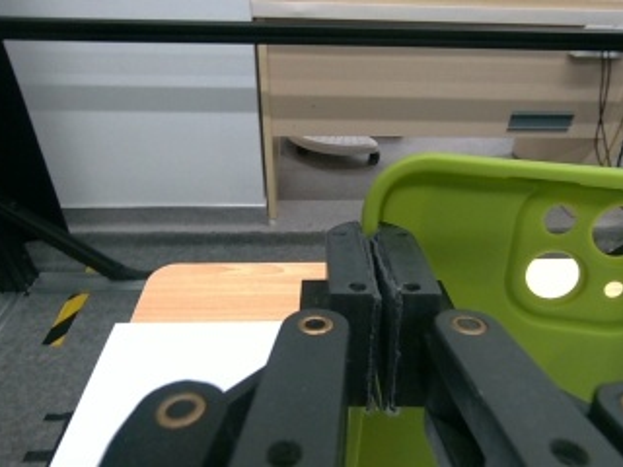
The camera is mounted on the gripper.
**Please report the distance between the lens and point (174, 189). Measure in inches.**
57.8 inches

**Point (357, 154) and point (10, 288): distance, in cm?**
136.5 centimetres

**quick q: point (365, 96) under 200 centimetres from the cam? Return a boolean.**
true

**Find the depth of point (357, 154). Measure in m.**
1.896 metres

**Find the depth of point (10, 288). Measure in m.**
1.260 metres

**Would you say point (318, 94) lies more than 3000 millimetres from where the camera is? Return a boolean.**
false

